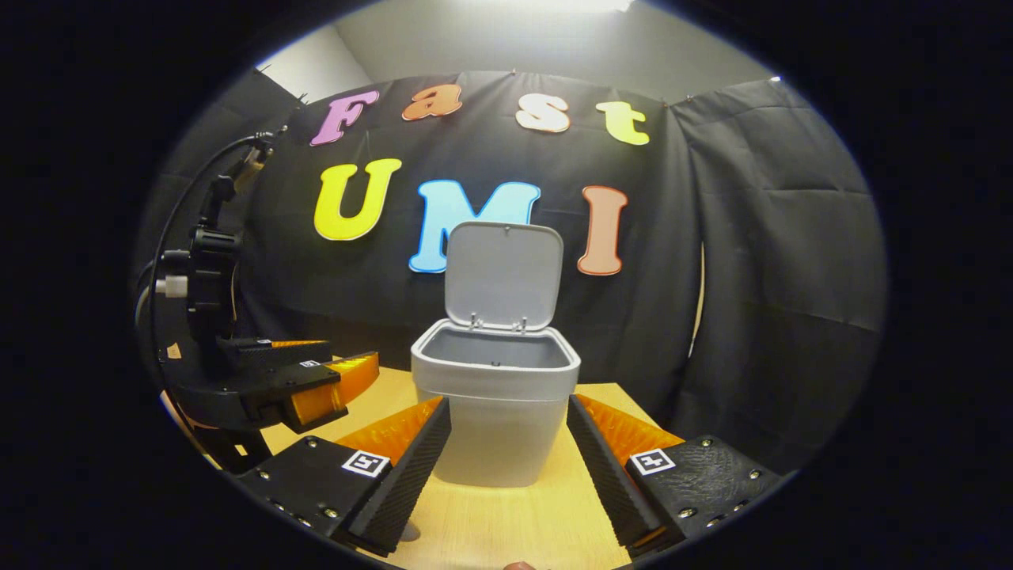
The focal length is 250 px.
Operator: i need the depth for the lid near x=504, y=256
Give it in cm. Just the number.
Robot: 41.5
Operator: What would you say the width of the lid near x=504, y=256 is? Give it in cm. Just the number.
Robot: 19.5
